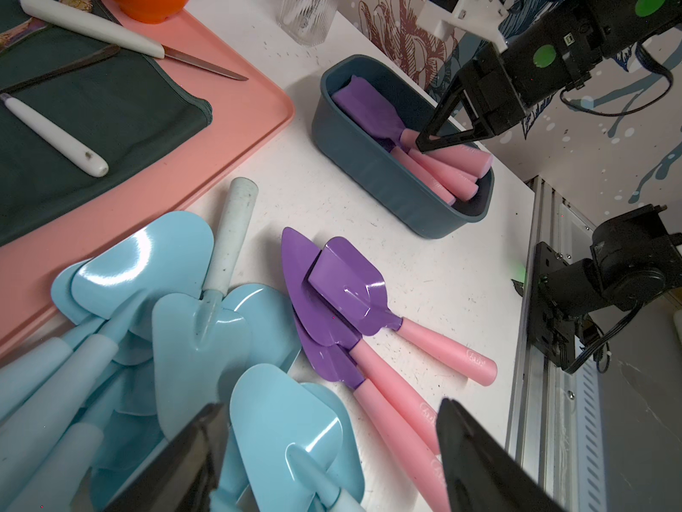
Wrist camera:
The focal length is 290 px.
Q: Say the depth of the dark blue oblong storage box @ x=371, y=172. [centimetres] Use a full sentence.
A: The range from the camera to the dark blue oblong storage box @ x=371, y=172 is 33.5 centimetres.
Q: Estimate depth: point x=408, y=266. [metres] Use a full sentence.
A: Relative to the camera, point x=408, y=266 sits at a depth of 0.344 metres.
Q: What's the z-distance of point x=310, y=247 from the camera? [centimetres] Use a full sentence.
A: Along the camera's viewing axis, point x=310, y=247 is 26.2 centimetres out.
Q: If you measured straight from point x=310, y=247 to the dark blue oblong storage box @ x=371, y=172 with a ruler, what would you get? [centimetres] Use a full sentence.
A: The estimated distance from the dark blue oblong storage box @ x=371, y=172 to point x=310, y=247 is 12.8 centimetres.
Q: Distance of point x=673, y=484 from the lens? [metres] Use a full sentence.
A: The distance between the lens and point x=673, y=484 is 0.373 metres.
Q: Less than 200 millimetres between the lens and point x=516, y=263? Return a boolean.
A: False
